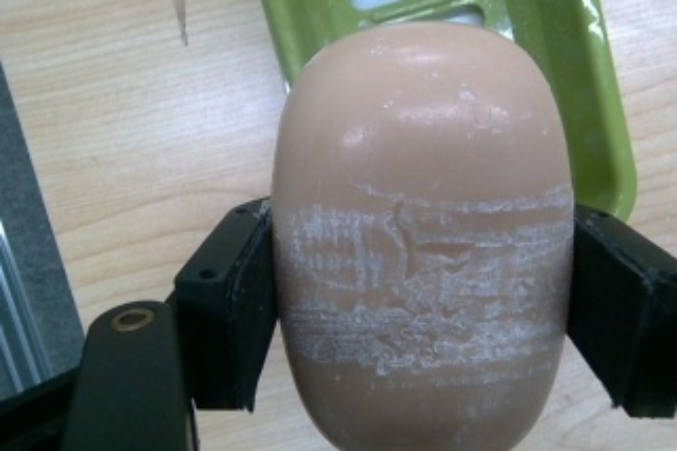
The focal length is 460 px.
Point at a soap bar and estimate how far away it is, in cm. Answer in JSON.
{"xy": [422, 194], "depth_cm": 6.9}
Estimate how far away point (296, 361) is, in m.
0.082
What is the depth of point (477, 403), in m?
0.076
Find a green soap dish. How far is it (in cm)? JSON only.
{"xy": [540, 9], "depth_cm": 14.3}
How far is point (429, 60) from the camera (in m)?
0.073
